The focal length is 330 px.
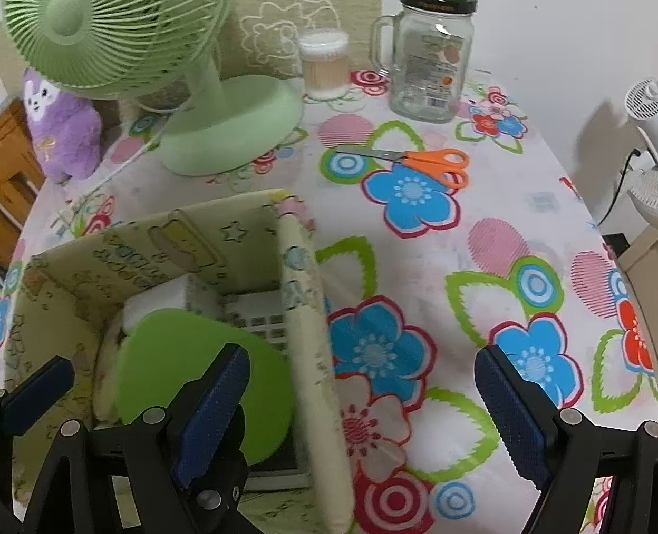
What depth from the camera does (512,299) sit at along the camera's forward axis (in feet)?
0.676

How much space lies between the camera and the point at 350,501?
0.088 meters

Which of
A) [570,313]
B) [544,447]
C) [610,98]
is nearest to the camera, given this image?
[544,447]

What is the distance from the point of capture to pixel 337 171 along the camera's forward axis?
0.918ft

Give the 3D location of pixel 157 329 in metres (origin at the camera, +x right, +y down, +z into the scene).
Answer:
(-0.085, 0.031, 0.143)

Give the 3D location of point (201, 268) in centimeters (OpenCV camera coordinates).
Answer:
(-7.3, 0.1, 17.7)

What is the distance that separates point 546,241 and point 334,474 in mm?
241

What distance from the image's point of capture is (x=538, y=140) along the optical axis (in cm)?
28.6

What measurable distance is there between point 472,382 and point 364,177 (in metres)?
0.187

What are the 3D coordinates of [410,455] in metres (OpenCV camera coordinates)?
(0.046, 0.114, 0.166)

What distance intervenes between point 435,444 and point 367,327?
89 mm

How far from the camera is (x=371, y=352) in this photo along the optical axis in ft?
0.660

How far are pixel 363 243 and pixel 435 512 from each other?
19.5 cm

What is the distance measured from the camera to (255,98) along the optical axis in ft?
1.043

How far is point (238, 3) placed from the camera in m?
0.283

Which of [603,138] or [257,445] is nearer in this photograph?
[257,445]

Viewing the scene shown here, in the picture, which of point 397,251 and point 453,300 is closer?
point 453,300

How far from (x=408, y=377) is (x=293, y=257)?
0.375 feet

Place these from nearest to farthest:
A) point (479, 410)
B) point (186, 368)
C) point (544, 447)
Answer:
point (544, 447)
point (186, 368)
point (479, 410)

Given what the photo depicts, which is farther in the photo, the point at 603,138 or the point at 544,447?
the point at 603,138

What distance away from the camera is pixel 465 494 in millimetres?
148

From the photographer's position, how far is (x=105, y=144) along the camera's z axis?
366 millimetres

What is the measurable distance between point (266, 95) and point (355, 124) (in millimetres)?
107
